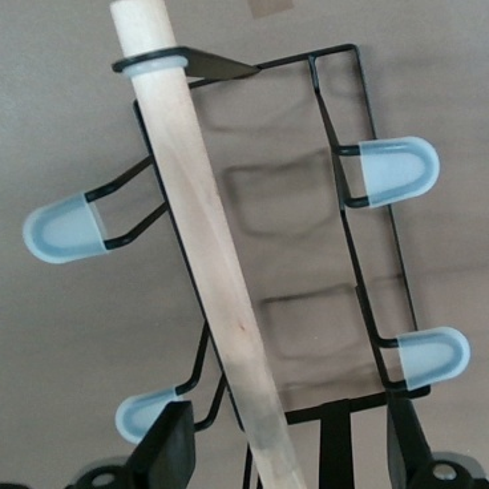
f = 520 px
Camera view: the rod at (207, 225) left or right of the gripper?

left

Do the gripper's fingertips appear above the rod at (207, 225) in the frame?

no

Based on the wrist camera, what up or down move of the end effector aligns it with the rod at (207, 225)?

up: 6.4 cm

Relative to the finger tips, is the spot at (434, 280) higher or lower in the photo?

higher

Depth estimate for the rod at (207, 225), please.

15.8 cm

